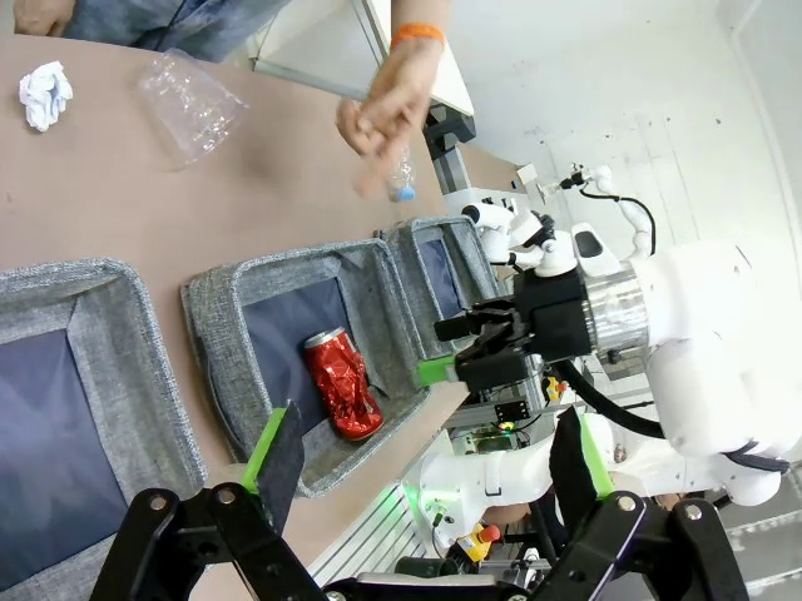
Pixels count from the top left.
The breadth of the red can at pixel column 335, row 363 is about 0.06 m.
As far as I can tell, the red can at pixel column 335, row 363 is 0.50 m from the camera.
Along its longest axis, the red can at pixel column 335, row 363 measures 0.13 m.
The distance separating the red can at pixel column 335, row 363 and the paper at pixel column 45, row 90 is roughly 0.41 m.
